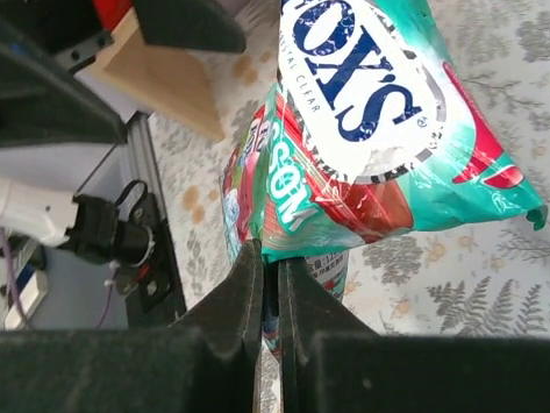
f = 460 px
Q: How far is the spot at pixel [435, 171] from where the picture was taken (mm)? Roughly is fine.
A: ~104mm
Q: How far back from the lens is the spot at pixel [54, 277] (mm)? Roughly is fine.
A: ~944mm
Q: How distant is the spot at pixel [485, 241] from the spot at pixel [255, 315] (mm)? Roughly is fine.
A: ~349mm
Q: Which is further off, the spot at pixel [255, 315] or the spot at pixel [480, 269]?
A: the spot at pixel [480, 269]
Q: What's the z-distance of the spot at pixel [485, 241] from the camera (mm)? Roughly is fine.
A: ~384mm
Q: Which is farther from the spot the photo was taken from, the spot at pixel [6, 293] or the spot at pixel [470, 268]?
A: the spot at pixel [6, 293]
